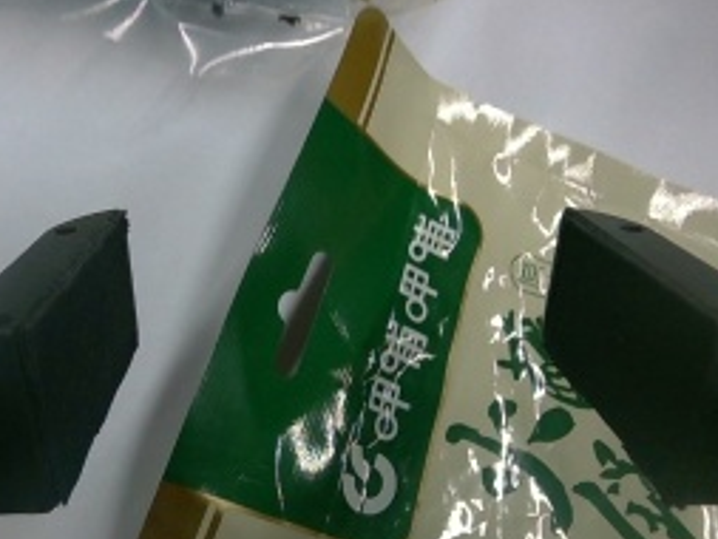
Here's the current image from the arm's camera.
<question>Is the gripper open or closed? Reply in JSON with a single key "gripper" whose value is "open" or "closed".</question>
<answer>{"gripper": "open"}</answer>
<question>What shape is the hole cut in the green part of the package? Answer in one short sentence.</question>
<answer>It is a long, narrow slot with a rounded bump in the middle of one side.</answer>
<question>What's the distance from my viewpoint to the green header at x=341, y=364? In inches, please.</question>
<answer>about 4.6 inches</answer>
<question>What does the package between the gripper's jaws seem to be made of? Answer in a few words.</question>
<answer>Shiny, flexible plastic film</answer>
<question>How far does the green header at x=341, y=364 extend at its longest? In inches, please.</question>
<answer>about 2.9 inches</answer>
